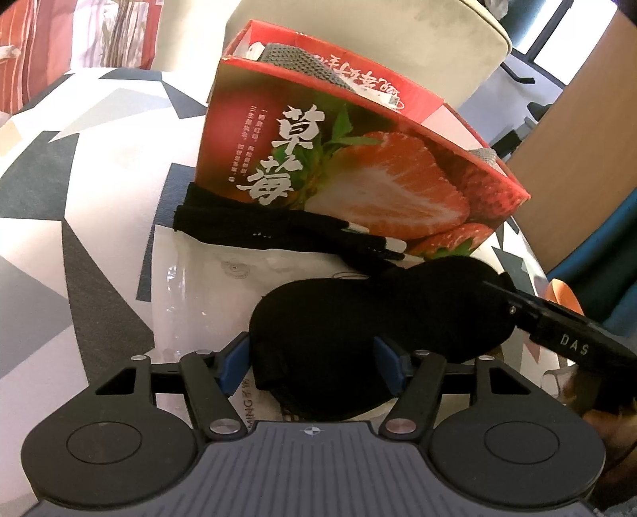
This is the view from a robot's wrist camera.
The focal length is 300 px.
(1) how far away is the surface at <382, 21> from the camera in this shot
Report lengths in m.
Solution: Looks like 0.308 metres.
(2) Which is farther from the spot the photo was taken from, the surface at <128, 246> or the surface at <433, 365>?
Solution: The surface at <128, 246>, I'd say.
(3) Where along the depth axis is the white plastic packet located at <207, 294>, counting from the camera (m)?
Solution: The depth is 0.172 metres.
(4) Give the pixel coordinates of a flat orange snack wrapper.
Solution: This photo doesn't show any flat orange snack wrapper.
